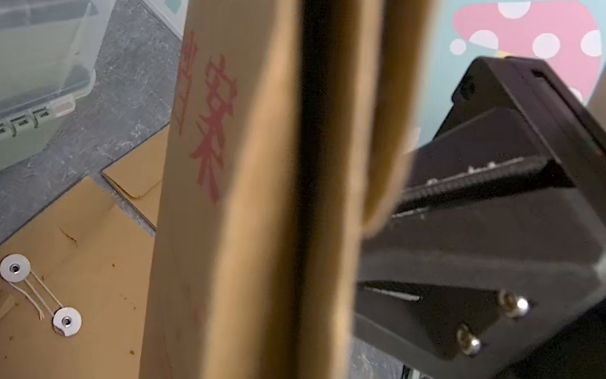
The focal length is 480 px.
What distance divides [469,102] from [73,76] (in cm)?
36.1

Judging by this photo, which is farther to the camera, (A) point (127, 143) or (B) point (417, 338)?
(A) point (127, 143)

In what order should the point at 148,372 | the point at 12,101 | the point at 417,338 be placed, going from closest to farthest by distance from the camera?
the point at 148,372, the point at 417,338, the point at 12,101

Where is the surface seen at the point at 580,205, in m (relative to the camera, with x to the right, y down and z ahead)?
(0.065, 0.002, 0.120)

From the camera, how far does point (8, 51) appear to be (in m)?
0.31

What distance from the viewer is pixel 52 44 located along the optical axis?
34.6 centimetres

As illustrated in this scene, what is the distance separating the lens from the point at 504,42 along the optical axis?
0.66 m

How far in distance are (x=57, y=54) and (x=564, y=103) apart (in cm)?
35.7

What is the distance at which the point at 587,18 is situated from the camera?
61.3cm

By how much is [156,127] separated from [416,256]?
55.8 cm

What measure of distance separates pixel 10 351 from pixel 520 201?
40.5 centimetres

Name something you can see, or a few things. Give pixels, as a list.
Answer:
- file bag (242, 227)

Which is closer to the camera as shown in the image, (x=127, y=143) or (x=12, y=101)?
(x=12, y=101)

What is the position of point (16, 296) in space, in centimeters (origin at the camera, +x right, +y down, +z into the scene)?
(-24.6, 8.4, 40.3)

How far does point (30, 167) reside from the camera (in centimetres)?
47.1

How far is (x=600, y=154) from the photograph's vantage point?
0.14 m

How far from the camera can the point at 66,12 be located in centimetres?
33.5

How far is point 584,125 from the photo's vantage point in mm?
144
